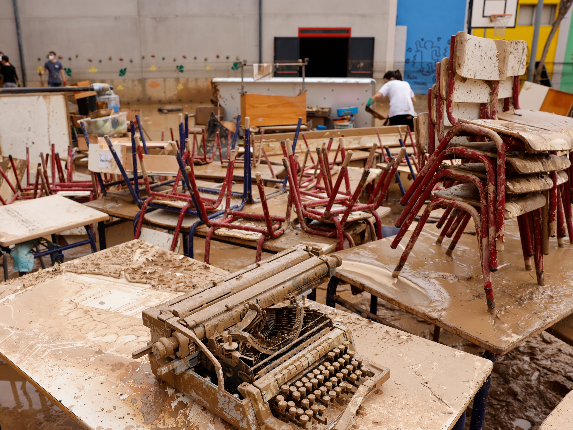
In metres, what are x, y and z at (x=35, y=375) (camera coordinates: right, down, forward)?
(-0.88, 0.56, 1.52)

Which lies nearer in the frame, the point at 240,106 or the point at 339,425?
the point at 339,425

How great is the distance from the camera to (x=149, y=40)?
14.3m

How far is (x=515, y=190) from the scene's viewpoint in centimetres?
204

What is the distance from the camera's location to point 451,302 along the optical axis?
7.04ft

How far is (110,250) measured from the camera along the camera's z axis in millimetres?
2527

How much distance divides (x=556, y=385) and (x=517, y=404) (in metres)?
0.37

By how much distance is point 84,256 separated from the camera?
2.45 metres

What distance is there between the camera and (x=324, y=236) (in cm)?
309

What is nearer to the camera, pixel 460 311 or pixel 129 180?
pixel 460 311

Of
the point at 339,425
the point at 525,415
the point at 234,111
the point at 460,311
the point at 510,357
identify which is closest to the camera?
the point at 339,425

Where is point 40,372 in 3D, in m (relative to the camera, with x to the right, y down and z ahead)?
(-0.87, 0.56, 1.53)

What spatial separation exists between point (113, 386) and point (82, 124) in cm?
320

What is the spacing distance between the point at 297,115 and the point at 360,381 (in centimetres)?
729

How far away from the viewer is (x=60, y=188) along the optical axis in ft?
14.5

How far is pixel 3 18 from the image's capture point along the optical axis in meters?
13.6

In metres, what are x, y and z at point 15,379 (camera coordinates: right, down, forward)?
(-1.81, 1.10, 2.88)

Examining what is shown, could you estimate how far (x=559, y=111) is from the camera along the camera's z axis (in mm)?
8447

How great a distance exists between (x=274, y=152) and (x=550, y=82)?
11661 millimetres

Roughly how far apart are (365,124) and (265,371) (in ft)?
27.3

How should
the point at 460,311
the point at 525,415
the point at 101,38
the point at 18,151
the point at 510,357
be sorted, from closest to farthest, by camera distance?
1. the point at 460,311
2. the point at 525,415
3. the point at 510,357
4. the point at 18,151
5. the point at 101,38

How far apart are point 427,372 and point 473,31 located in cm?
1538

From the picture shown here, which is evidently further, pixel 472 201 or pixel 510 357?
pixel 510 357
